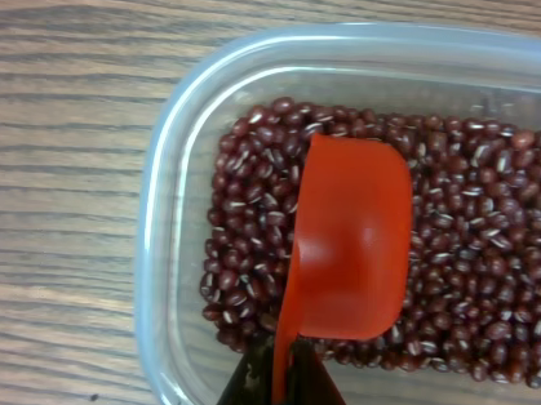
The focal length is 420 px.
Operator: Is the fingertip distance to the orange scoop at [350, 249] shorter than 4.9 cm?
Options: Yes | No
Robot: Yes
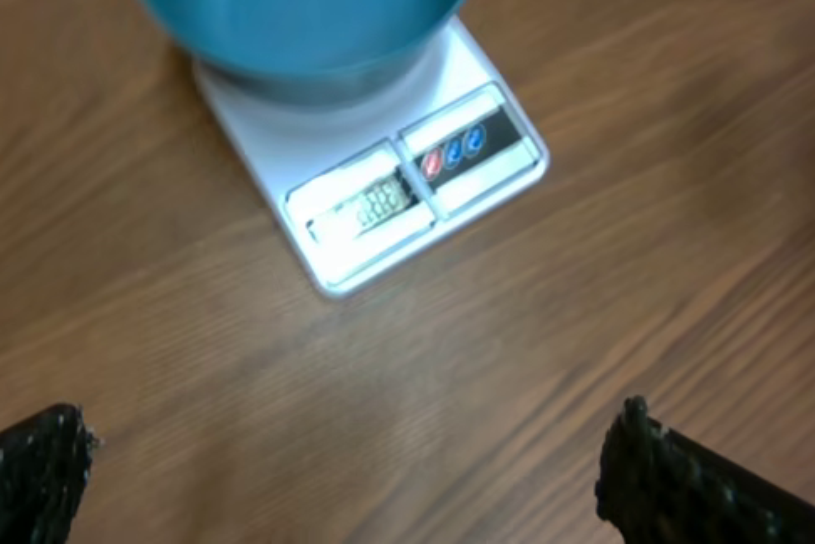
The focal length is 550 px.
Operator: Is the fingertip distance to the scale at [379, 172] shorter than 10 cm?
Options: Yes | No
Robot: No
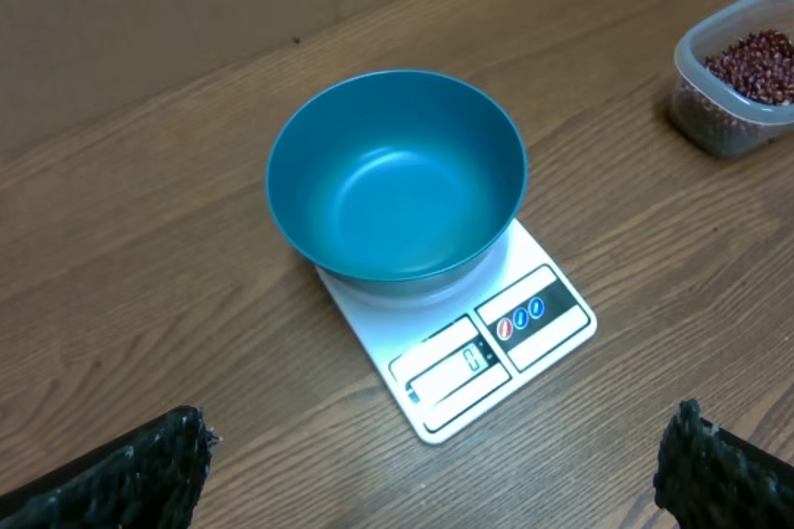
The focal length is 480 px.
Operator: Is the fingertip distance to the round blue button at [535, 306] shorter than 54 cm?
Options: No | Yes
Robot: Yes
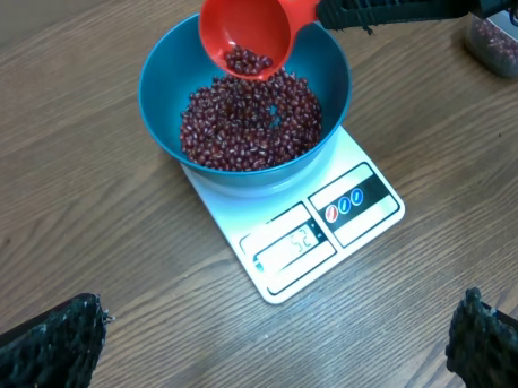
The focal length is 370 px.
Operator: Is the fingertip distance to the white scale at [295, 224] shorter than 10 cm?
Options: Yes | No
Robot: No
